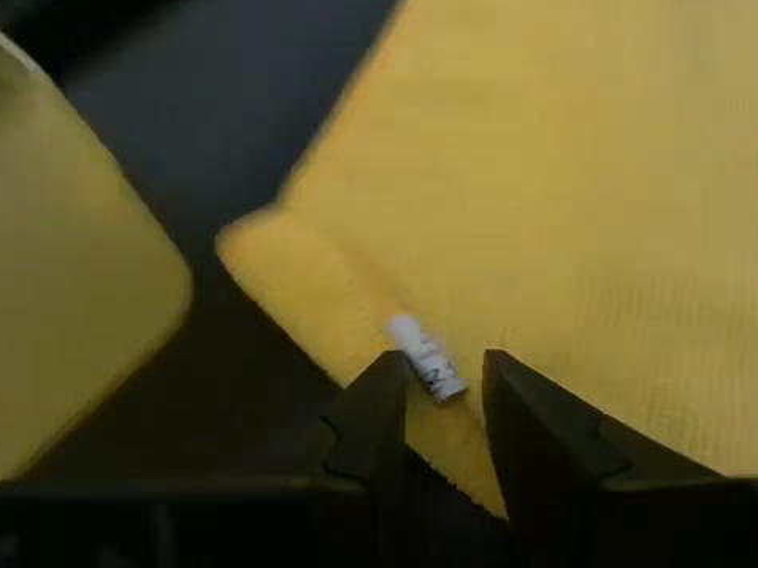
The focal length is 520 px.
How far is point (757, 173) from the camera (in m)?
0.127
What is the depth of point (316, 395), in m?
0.124
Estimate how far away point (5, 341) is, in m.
0.105
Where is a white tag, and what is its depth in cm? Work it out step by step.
Pixel: (427, 359)
Edge pixels: (397, 315), (454, 395)
Size in the image = sqrt((454 - 397)^2 + (395 - 315)^2) = 98 px
True size: about 2.4 cm
Depth = focal length * true size / size in the image = 520 * 2.4 / 98 = 12.7 cm
